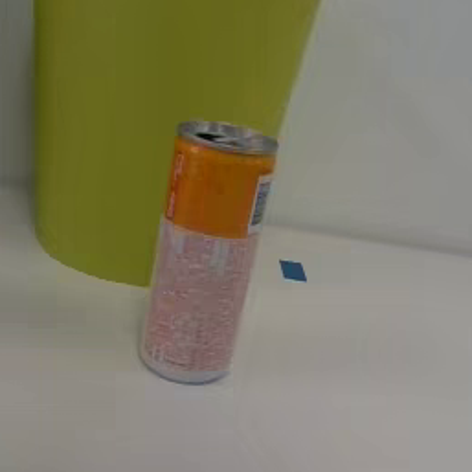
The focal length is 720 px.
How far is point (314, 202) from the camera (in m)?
0.66
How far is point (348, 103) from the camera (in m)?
0.62
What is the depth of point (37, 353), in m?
0.40
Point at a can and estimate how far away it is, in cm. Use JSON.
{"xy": [206, 254], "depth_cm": 35.9}
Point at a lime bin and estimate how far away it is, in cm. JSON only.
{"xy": [168, 83], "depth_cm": 42.7}
